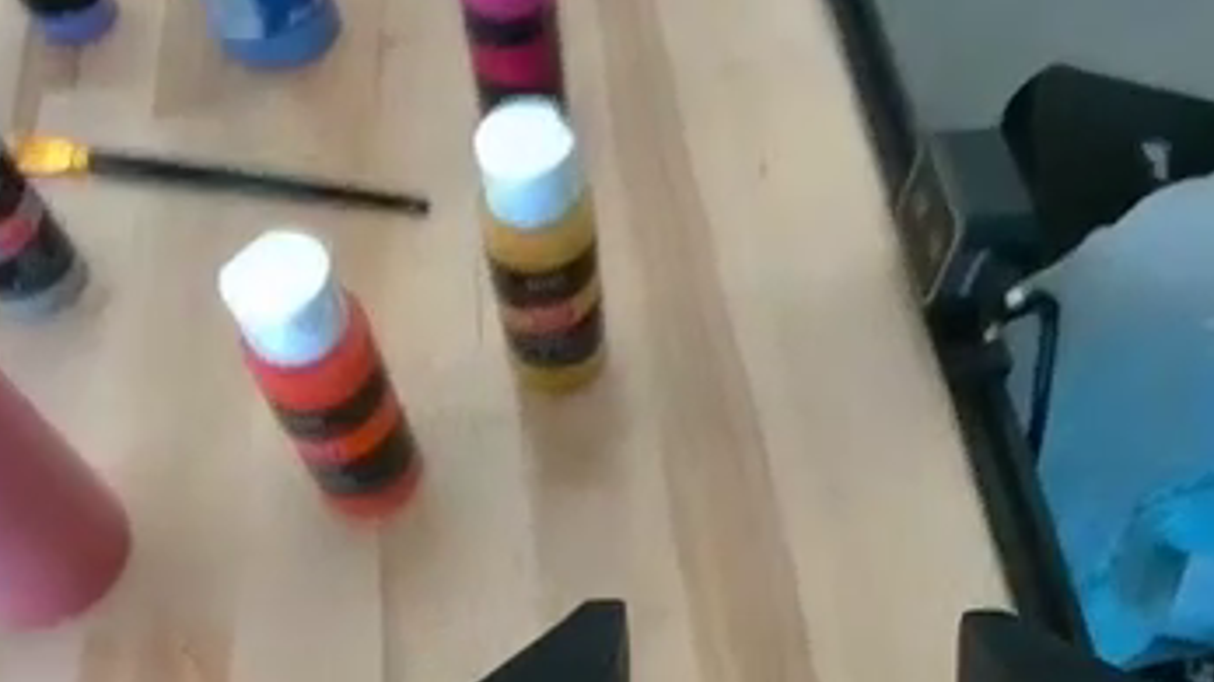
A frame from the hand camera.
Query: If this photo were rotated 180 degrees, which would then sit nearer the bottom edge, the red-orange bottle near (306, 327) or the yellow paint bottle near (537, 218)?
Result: the yellow paint bottle
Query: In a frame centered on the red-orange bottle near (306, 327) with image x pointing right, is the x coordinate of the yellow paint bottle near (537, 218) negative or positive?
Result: positive
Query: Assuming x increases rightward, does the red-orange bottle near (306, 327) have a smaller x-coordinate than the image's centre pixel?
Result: yes
